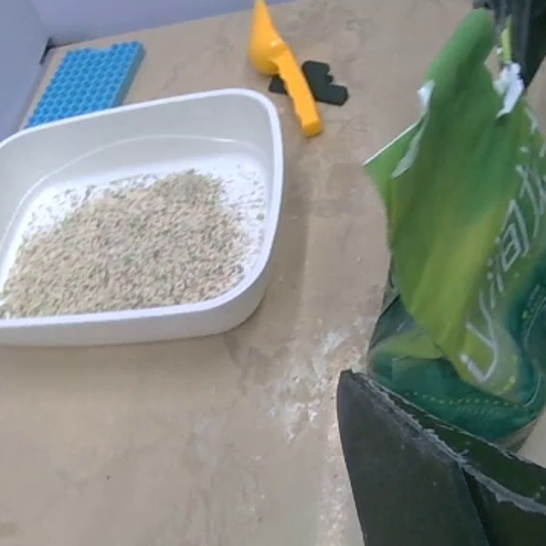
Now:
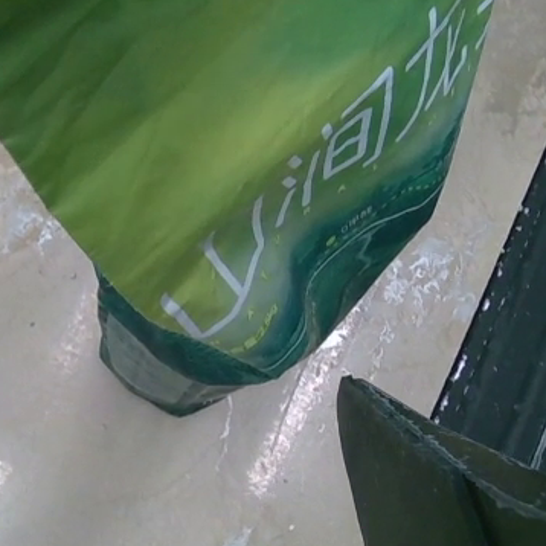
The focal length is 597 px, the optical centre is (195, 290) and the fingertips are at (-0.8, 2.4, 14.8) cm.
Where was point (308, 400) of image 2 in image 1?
out of view
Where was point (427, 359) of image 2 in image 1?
out of view
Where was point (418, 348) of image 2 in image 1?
out of view
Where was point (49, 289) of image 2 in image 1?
[332, 446]
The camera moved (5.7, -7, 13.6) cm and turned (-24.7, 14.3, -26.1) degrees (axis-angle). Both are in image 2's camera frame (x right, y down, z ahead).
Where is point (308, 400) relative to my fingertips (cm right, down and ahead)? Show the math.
In image 1: out of view, so can't triangulate
Depth by eye ≈ 34.6 cm
Right of the camera = (x - centre x) × depth / focal length = (308 - 195) × 34.6 / 597 = 6.5 cm
Down from the camera = (y - centre y) × depth / focal length = (400 - 290) × 34.6 / 597 = 6.4 cm
From the fingertips = (right, down, depth) - fingertips = (6.5, 6.4, 34.6) - (-0.8, 2.4, 14.8) = (7.3, 4.0, 19.8) cm
Is that point where the fingertips would close? no
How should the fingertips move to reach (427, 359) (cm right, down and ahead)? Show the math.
In image 1: out of view, so can't triangulate
Depth by eye ≈ 35.9 cm
Right of the camera = (x - centre x) × depth / focal length = (427 - 195) × 35.9 / 597 = 14.0 cm
Down from the camera = (y - centre y) × depth / focal length = (359 - 290) × 35.9 / 597 = 4.1 cm
From the fingertips = (right, down, depth) - fingertips = (14.0, 4.1, 35.9) - (-0.8, 2.4, 14.8) = (14.8, 1.7, 21.1) cm
Is that point where the fingertips would close? no
